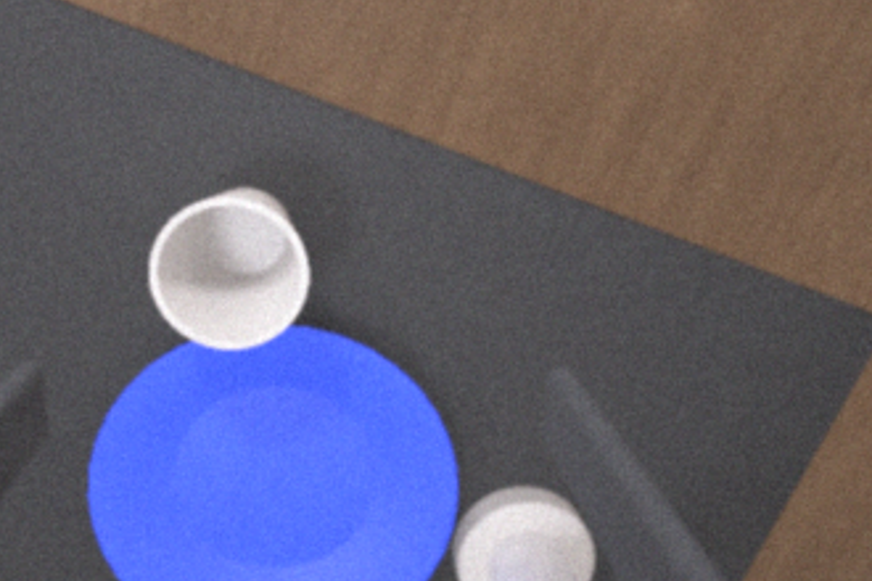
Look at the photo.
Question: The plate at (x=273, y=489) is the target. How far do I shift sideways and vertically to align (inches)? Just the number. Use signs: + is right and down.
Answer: (-1.3, +8.2)

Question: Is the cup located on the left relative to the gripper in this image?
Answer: yes

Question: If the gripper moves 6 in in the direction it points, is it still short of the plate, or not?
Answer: yes

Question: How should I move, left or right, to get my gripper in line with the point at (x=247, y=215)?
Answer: left

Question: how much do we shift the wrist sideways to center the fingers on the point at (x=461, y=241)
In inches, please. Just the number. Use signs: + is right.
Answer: +3.3

